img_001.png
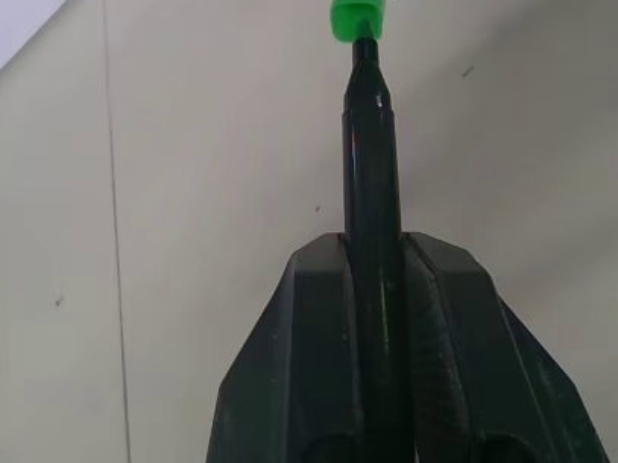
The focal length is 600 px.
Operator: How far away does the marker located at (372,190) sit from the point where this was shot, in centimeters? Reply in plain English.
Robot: Estimated at 9.6 centimeters.
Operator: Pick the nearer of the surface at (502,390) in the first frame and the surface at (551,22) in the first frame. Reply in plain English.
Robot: It looks like the surface at (502,390) in the first frame is nearer.
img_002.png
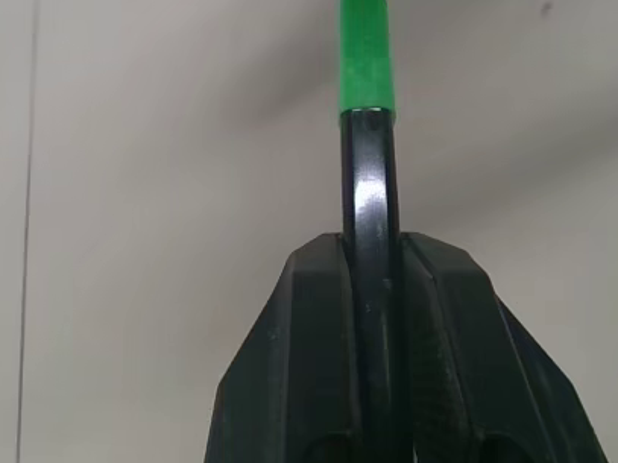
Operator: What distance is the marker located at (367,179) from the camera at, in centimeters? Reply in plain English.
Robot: Roughly 9.4 centimeters from the viewpoint.
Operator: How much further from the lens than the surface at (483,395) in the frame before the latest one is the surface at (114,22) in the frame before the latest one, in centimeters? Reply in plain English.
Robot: 40.7 centimeters.
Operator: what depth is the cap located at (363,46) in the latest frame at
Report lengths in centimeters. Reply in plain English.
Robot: That's 10.3 centimeters.
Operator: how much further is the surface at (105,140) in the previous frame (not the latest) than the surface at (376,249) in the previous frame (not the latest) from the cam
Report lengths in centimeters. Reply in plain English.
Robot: Approximately 29.3 centimeters.
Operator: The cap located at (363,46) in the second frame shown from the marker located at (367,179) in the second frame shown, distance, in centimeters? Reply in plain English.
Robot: Looks like 2.5 centimeters.
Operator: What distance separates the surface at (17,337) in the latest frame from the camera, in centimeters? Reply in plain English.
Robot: About 23.3 centimeters.
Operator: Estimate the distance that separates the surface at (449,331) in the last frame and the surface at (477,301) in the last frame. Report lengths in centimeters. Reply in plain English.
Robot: Estimated: 0.6 centimeters.
